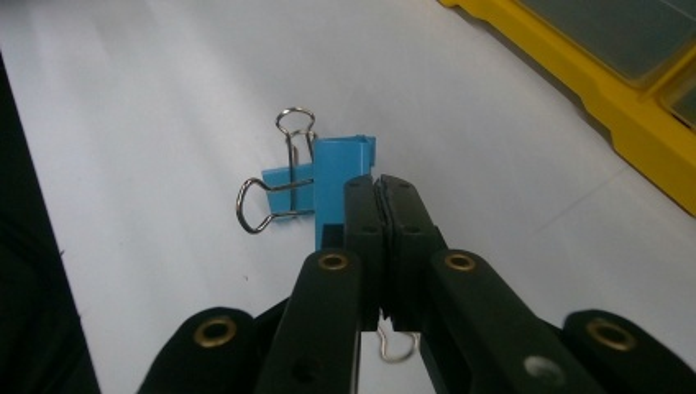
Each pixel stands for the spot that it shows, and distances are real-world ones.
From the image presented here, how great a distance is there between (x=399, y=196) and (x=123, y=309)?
149 mm

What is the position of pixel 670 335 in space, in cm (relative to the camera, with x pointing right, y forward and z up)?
(14.3, 15.7, -6.1)

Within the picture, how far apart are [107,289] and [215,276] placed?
5.4 centimetres

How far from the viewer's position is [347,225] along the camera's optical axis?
87 millimetres

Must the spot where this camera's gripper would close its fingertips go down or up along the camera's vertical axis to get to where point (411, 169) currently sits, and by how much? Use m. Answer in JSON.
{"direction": "up", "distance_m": 0.024}

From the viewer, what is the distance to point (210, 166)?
202 mm

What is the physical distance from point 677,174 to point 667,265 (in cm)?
4.4

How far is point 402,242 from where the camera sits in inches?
3.25

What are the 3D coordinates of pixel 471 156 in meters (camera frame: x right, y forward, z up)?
(0.070, 0.198, 0.023)

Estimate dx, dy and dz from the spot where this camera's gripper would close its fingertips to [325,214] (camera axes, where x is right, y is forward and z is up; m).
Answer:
(-0.017, 0.030, 0.002)

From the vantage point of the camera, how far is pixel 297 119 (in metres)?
0.214

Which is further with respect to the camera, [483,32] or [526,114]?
[483,32]

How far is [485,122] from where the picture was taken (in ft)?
0.679

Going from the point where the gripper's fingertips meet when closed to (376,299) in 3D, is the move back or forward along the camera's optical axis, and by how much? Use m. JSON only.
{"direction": "back", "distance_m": 0.027}

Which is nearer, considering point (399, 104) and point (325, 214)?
point (325, 214)

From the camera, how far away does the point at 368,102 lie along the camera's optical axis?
8.52 inches

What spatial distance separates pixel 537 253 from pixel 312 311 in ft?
0.496

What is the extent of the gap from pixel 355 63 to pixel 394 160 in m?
0.076

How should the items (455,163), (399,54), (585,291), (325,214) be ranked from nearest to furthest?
1. (325,214)
2. (585,291)
3. (455,163)
4. (399,54)

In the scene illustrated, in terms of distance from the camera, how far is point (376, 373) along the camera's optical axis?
155mm

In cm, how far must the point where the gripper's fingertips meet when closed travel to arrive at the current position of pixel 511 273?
9.6

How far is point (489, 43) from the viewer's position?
23.2 centimetres

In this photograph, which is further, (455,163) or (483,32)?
(483,32)

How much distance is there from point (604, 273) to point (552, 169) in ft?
0.189

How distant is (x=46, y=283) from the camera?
0.809 ft

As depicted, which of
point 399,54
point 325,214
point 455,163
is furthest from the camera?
point 399,54

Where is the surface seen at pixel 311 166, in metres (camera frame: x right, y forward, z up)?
(-0.018, 0.178, 0.016)
